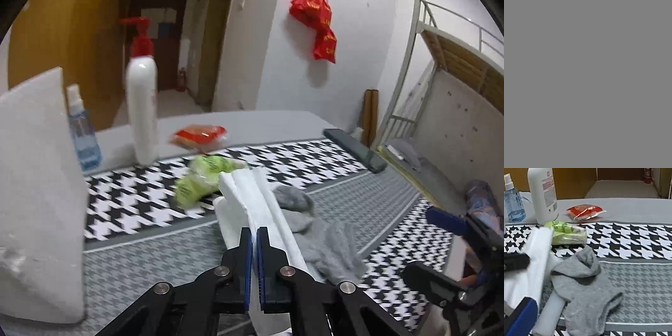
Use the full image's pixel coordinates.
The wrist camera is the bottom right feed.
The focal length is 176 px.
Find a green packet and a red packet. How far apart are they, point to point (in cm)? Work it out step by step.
Green packet: pixel (566, 232), depth: about 29.5 cm
Red packet: pixel (585, 211), depth: about 37.5 cm
Difference in the image plane: about 5.7 cm
Depth difference = 37.5 - 29.5 = 8.0 cm
Straight-line distance = sqrt(difference in the image plane^2 + depth difference^2) = sqrt(5.7^2 + 8.0^2) = 9.8 cm
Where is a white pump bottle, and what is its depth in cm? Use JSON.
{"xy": [542, 188], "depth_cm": 33.9}
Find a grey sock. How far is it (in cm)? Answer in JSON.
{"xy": [585, 290], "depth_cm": 21.8}
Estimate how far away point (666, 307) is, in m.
0.20
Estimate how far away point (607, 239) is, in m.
0.32
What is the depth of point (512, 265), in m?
0.17
